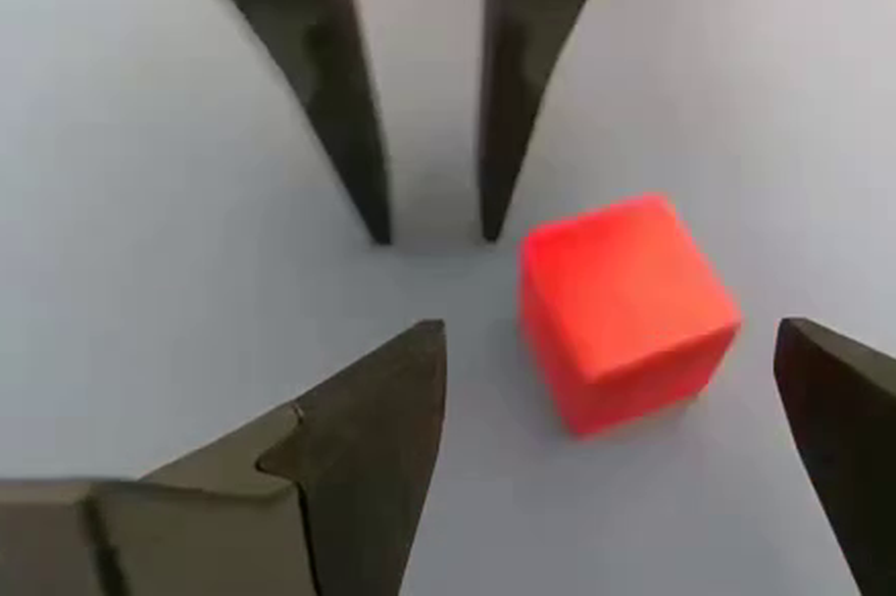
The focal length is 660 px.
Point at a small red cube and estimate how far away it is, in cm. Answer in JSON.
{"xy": [629, 307], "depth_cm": 11.8}
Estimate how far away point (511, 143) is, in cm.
13.5
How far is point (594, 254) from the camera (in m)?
0.124
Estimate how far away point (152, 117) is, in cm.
18.3
